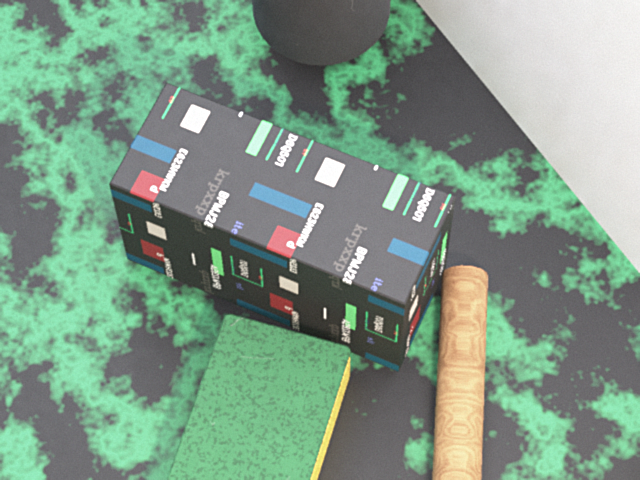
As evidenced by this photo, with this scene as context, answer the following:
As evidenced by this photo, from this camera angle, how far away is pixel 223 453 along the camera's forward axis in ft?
2.923

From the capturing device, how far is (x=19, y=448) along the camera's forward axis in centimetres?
93.1

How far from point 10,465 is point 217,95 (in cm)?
24.6

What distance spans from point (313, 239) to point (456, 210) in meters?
0.136

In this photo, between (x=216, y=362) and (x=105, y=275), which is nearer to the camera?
(x=216, y=362)

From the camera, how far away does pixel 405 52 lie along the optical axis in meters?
1.035

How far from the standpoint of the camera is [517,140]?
100.9cm

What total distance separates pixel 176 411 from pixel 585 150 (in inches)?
10.20

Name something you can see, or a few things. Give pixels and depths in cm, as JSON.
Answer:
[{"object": "box", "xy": [282, 225], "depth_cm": 88.4}]

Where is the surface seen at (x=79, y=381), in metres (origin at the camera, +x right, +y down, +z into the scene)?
(-0.129, 0.076, 0.947)

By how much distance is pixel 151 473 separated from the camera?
36.41 inches

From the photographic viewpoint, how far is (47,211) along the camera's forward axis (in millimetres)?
991

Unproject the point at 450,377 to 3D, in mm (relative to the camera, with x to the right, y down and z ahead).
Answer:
(68, 72, 922)

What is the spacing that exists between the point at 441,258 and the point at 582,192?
0.334ft

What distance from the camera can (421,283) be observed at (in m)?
0.895

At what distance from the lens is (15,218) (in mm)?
989

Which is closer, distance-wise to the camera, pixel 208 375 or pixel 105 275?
pixel 208 375
